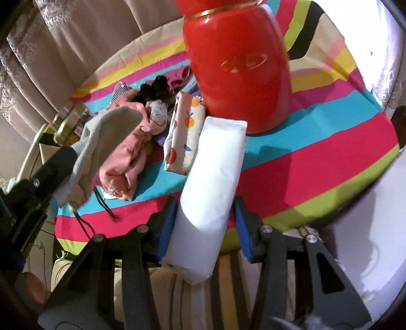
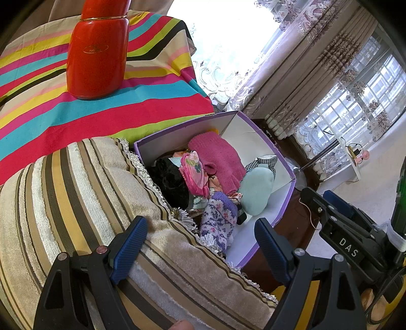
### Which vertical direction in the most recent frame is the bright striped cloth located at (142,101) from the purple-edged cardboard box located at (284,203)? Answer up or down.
Up.

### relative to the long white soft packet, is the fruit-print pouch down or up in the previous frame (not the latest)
Up.

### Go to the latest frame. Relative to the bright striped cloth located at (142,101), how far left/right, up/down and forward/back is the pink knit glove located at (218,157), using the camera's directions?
Right by 15.4 cm, then down by 11.4 cm, then forward by 3.4 cm.

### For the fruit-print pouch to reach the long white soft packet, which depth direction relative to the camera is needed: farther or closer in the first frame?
Closer.

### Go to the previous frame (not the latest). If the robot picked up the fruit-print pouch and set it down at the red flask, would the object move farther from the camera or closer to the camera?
Closer.

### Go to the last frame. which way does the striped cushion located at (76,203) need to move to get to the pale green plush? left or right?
Right.

